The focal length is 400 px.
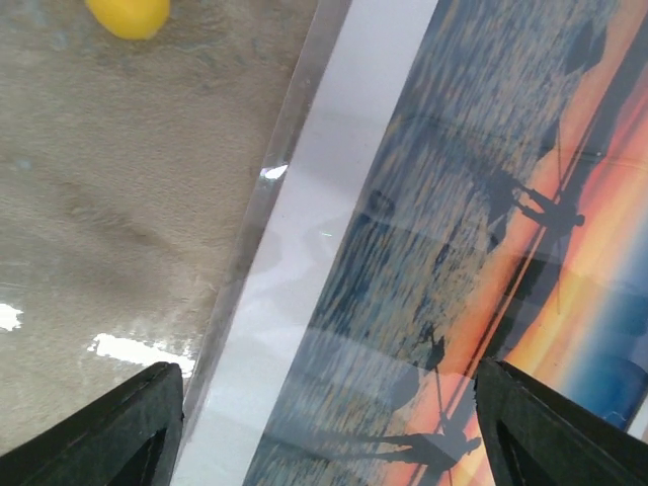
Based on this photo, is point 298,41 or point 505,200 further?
point 505,200

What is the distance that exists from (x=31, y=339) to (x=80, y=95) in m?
0.063

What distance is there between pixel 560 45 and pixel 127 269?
166 millimetres

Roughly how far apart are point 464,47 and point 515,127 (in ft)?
0.118

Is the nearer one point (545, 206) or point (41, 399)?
point (41, 399)

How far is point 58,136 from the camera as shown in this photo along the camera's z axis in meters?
0.092

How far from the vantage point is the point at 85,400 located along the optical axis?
111 mm

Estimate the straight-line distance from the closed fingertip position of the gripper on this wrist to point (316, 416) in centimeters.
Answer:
5.6

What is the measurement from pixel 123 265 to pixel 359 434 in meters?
0.108

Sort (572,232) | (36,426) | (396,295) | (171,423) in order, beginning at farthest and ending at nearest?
1. (572,232)
2. (396,295)
3. (36,426)
4. (171,423)

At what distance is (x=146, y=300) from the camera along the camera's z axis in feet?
0.361

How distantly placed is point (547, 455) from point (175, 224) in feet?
0.321

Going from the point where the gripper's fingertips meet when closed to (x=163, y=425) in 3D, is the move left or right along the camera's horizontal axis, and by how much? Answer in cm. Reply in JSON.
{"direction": "left", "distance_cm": 3.6}

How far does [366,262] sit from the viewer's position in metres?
0.132

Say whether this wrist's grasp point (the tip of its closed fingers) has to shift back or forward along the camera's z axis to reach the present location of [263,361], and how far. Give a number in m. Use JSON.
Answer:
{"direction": "forward", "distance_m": 0.034}

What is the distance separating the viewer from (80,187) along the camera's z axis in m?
0.096

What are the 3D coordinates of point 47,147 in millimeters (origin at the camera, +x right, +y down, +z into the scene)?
(-65, -23, 91)

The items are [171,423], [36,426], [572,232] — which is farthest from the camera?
[572,232]

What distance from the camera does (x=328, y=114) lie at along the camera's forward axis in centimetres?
11.7

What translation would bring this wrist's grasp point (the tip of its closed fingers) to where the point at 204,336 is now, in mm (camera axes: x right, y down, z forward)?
(-38, -6, 24)

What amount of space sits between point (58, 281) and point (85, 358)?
2.3cm

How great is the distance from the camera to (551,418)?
64 millimetres

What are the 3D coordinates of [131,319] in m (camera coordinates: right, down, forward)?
(-0.054, 0.021, 0.110)

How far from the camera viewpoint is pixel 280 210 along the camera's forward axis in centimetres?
11.9

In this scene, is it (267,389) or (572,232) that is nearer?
(267,389)

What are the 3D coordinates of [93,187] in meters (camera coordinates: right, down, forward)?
(-0.058, -0.014, 0.098)

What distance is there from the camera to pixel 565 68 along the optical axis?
147mm
